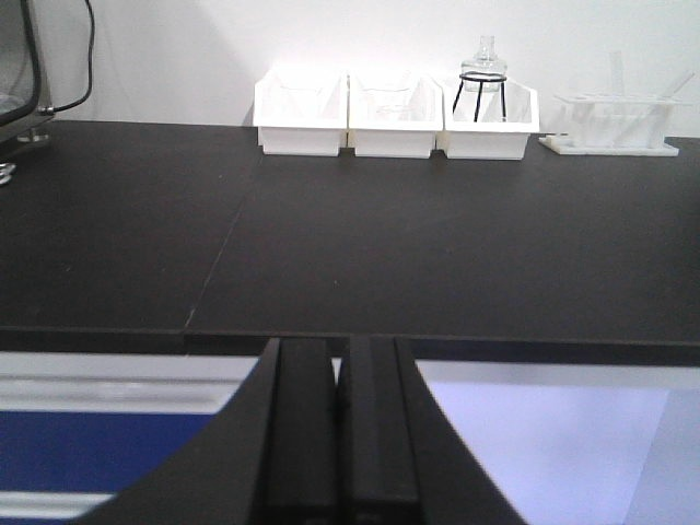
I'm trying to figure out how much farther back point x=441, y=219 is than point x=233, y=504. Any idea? 59.6cm
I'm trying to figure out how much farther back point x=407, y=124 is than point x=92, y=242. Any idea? 29.0cm
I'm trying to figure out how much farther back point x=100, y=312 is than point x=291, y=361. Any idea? 34.6cm
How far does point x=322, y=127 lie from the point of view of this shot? 86.7cm
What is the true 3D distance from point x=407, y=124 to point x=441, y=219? 26.1cm
